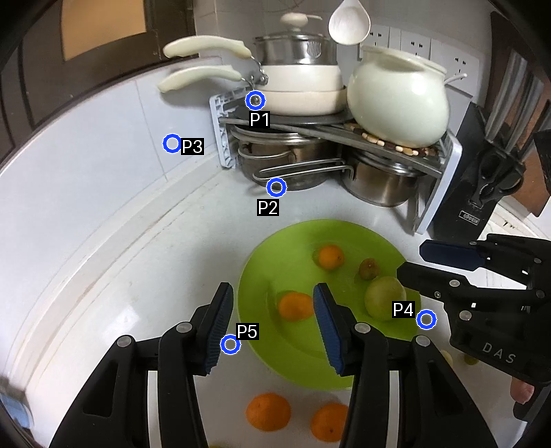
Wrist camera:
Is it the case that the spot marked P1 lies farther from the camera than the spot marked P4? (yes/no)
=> yes
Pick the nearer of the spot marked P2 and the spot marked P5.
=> the spot marked P5
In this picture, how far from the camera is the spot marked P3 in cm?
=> 32.0 cm
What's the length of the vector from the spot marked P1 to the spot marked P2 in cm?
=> 15.9 cm
